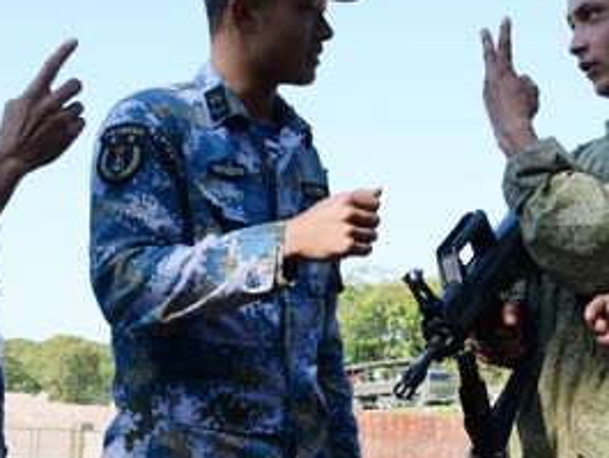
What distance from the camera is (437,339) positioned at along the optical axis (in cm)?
339

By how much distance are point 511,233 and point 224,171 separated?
71 centimetres

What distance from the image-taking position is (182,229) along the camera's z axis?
3401 mm

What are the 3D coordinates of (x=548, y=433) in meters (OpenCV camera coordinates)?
(0.57, 0.48, 3.40)

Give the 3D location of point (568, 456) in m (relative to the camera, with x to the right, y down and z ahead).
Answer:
(0.61, 0.52, 3.32)

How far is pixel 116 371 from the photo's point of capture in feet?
11.0

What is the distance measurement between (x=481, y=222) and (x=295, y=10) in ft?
2.29

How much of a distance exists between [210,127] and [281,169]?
0.22 m

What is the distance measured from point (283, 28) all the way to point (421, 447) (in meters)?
26.6

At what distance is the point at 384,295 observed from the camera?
7295 centimetres

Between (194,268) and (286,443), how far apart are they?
493 mm

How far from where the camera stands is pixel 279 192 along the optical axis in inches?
142

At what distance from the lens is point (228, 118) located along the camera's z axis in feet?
11.6

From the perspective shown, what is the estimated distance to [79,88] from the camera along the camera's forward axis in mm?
3317

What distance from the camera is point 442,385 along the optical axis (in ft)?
13.2

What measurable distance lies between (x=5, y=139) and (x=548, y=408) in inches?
54.5

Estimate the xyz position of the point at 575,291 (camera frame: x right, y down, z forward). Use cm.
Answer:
(63, 14, 335)

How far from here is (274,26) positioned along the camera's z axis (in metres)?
3.65
